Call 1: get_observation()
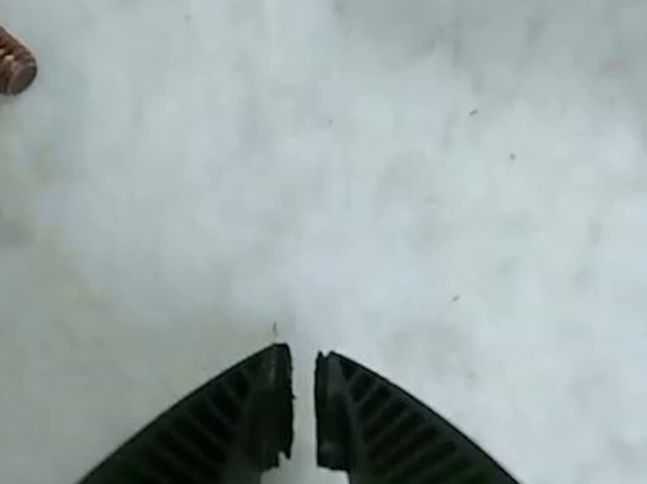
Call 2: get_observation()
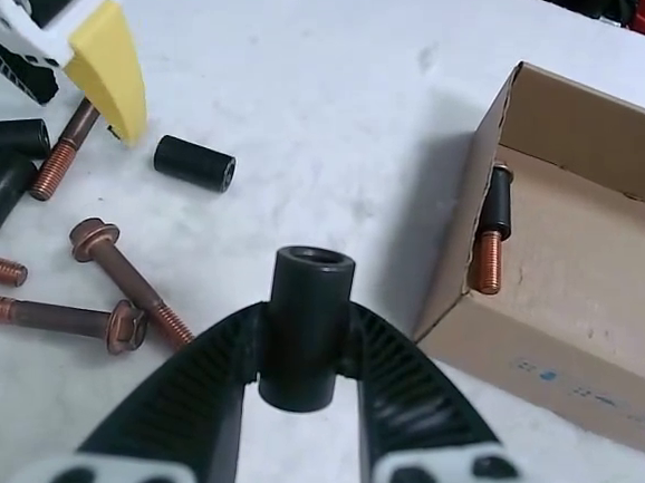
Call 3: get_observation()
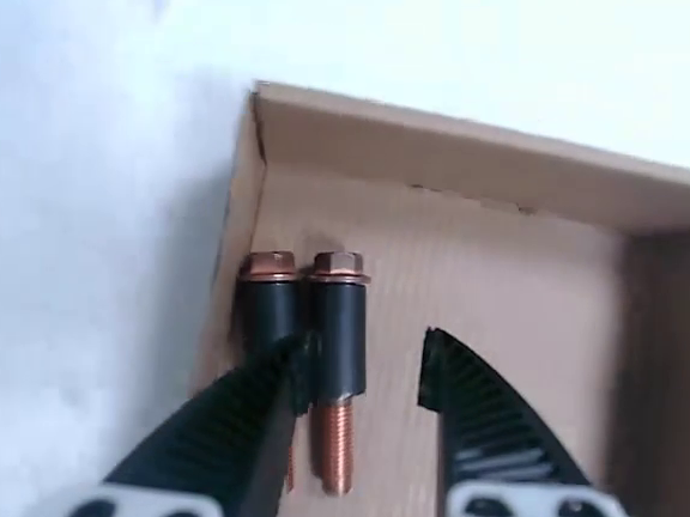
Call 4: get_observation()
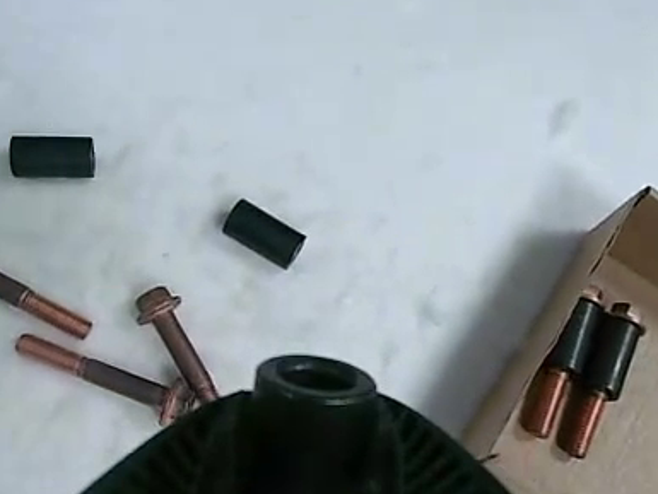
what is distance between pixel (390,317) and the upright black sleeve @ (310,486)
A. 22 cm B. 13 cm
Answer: A
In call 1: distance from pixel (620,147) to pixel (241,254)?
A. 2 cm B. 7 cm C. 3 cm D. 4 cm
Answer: B
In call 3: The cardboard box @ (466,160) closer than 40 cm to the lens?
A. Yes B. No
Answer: A
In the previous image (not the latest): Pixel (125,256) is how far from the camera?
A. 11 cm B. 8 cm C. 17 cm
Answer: C
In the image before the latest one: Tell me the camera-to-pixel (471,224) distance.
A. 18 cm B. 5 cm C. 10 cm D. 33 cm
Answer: A
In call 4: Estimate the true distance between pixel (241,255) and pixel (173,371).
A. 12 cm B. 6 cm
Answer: B
